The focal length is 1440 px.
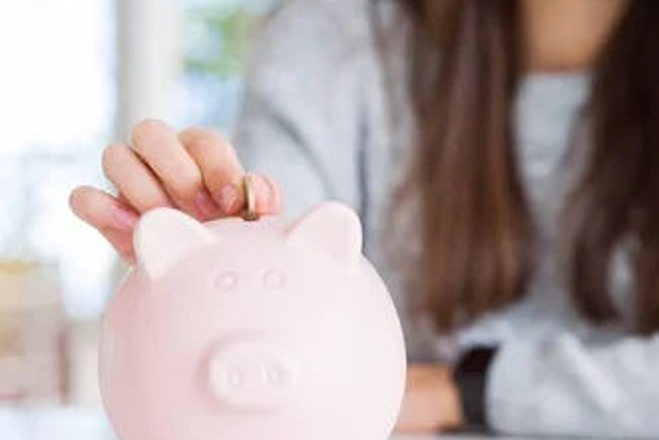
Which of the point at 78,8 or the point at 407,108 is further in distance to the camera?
the point at 78,8

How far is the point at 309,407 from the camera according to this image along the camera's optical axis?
59 centimetres

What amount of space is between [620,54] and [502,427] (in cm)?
44

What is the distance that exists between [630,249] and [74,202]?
0.70m

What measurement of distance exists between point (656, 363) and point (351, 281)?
545mm

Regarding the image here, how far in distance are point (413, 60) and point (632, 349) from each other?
0.43 m

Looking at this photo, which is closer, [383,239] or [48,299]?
[383,239]

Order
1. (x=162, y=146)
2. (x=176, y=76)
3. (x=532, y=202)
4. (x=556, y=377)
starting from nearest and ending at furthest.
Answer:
(x=162, y=146) < (x=556, y=377) < (x=532, y=202) < (x=176, y=76)

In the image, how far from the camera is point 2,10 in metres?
4.36

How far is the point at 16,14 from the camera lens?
14.3 feet

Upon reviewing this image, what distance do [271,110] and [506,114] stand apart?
0.73 ft

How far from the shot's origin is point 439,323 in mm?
1322

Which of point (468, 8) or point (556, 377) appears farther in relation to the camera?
point (468, 8)

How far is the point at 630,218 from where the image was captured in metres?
1.30

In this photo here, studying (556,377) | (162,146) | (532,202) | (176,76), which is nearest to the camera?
(162,146)

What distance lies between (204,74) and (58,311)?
91 centimetres

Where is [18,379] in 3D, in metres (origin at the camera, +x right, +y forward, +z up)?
(-0.96, 4.47, -0.49)

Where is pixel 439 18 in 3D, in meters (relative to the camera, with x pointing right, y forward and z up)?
(0.11, 1.42, 0.20)

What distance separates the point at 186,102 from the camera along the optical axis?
396 centimetres

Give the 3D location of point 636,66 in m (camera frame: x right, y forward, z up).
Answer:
(0.29, 1.35, 0.15)

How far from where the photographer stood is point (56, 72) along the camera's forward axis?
4.23 meters

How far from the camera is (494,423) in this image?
110cm

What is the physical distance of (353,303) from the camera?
0.60 meters
